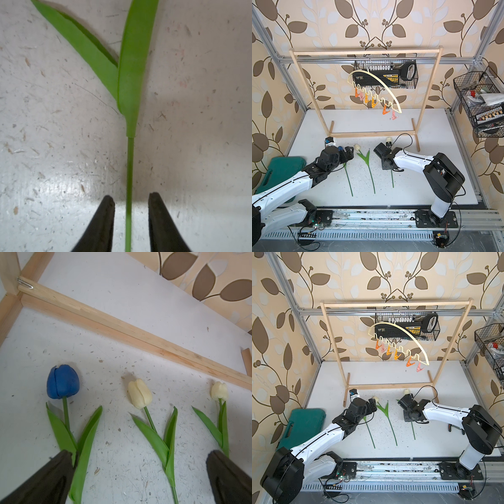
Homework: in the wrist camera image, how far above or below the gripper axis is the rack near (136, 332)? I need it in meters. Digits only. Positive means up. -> 0.043
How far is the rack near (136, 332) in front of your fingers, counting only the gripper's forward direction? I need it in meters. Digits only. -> 0.186
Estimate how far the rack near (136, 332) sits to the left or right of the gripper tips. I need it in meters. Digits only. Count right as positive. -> -0.008
